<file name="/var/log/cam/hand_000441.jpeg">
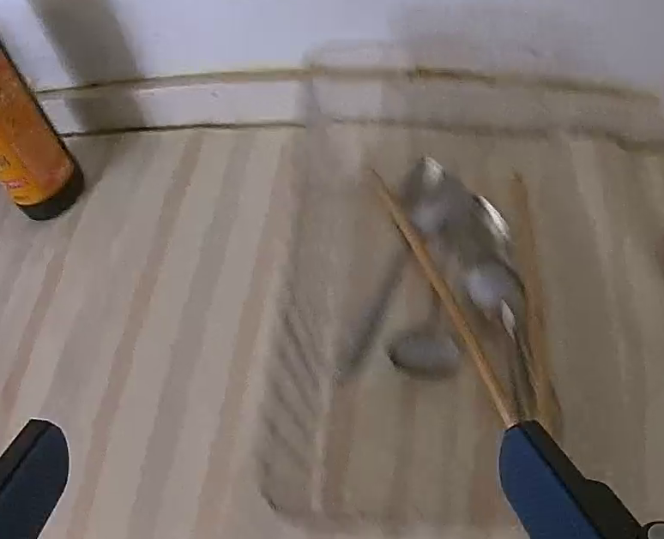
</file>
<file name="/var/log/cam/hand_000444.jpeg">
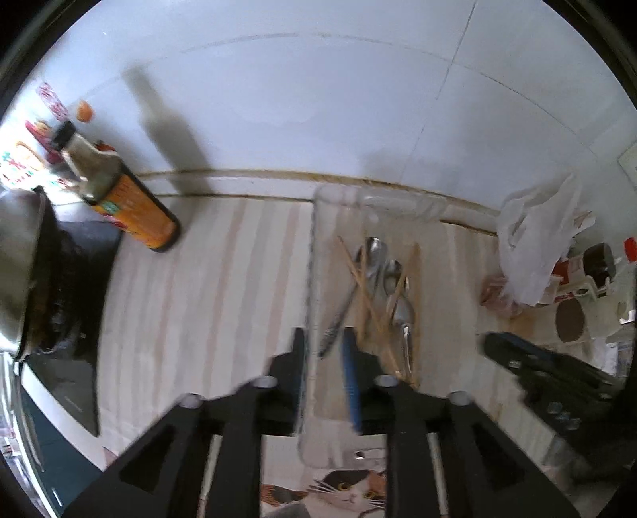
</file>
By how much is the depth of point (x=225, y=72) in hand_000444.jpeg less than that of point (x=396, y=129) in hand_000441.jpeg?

22.7 centimetres

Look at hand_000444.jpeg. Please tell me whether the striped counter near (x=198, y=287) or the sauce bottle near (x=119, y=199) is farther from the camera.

the striped counter

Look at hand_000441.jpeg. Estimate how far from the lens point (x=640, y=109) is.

about 34.1 centimetres

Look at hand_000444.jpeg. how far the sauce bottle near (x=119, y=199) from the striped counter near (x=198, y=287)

about 15.5 centimetres

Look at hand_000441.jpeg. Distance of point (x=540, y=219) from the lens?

about 33.5 centimetres

